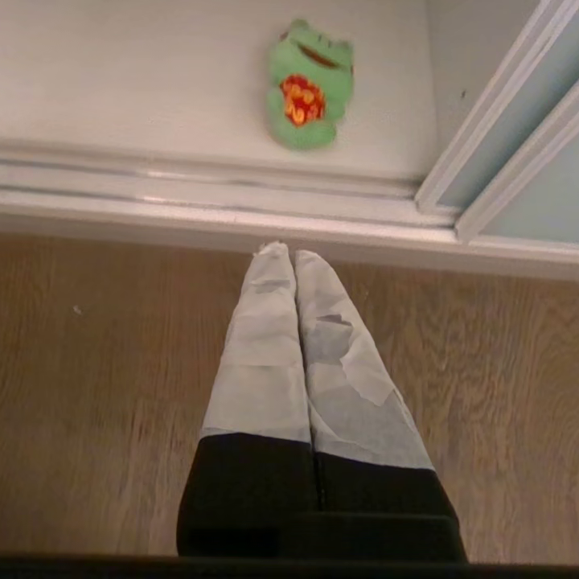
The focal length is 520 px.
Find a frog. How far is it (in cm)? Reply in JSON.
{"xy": [312, 57], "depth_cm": 68.4}
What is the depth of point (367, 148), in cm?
73.1
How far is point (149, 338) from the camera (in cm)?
70.3
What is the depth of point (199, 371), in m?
0.69
